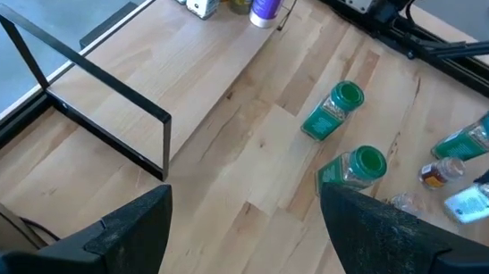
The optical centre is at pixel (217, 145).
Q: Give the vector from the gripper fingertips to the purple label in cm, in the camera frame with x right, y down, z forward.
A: (7.3, -25.5, 36.2)
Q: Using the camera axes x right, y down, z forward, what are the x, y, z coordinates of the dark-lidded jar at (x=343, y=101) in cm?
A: (17.6, -6.1, 40.1)
